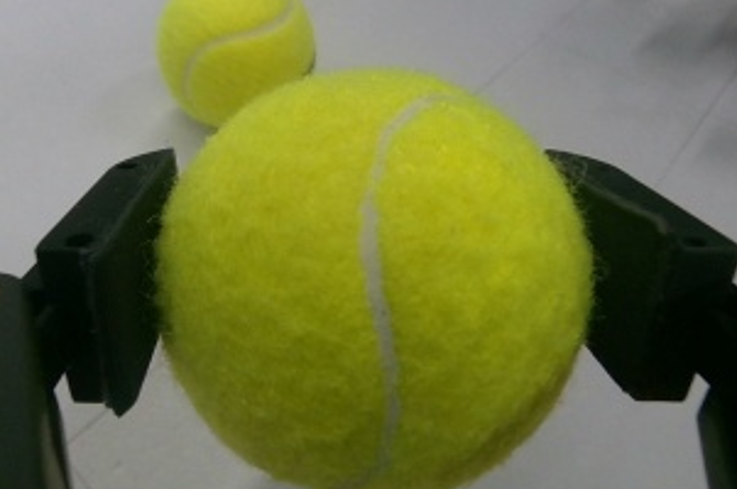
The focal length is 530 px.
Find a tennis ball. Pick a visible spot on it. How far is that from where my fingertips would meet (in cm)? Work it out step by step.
Where the fingertips would meet: pixel (346, 209), depth ≈ 10.8 cm
Tennis ball: pixel (375, 248), depth ≈ 6.8 cm
Ahead = object depth − fingertip depth = 6.8 − 10.8 = -4.0 cm
Right of the fingertips ≈ 0.2 cm
Down from the fingertips ≈ 0.7 cm
Total distance = √(ahead² + right² + down²) = √((-4.0)² + 0.2² + 0.7²) = 4.1 cm
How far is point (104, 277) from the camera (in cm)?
7.6
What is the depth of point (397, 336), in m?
0.069
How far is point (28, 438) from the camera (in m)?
0.052
